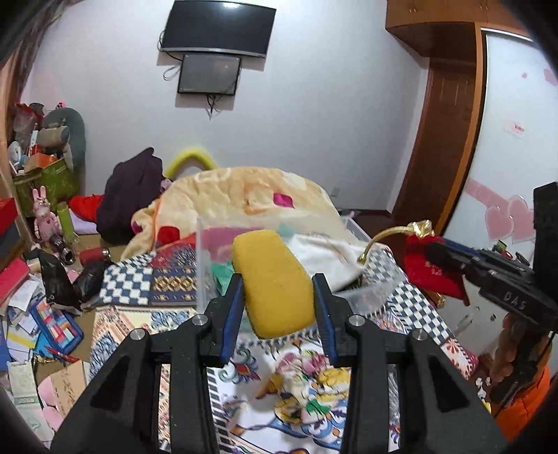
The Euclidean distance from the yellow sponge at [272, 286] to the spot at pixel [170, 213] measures 0.65 m.
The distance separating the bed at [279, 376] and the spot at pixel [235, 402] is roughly 0.05 m.
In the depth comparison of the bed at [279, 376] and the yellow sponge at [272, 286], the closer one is the yellow sponge.
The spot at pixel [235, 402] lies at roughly 0.16 m from the camera.
